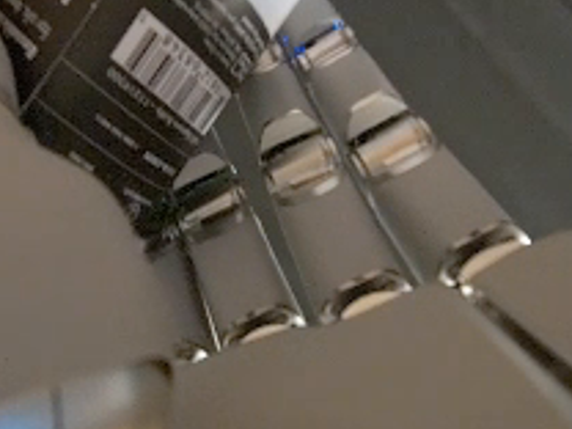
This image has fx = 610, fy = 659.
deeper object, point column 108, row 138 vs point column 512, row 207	point column 512, row 207
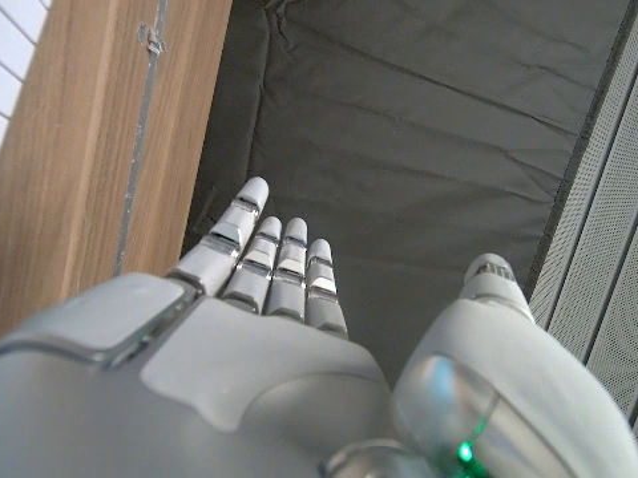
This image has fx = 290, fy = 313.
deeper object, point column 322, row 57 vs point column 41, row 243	point column 322, row 57
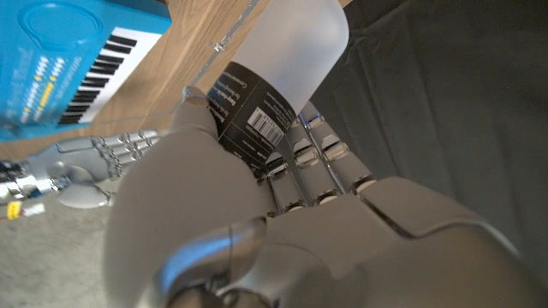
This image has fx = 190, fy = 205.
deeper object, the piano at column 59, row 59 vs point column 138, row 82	point column 138, row 82
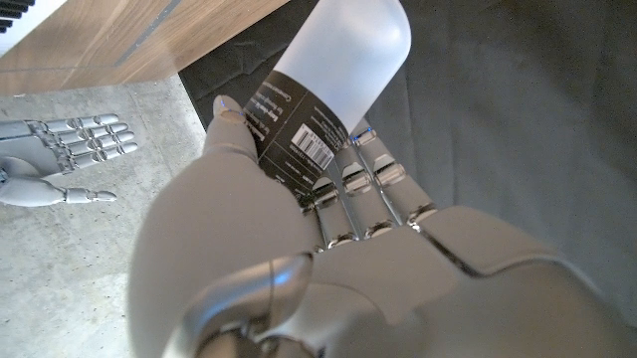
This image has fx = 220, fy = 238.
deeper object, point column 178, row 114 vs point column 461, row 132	point column 178, row 114
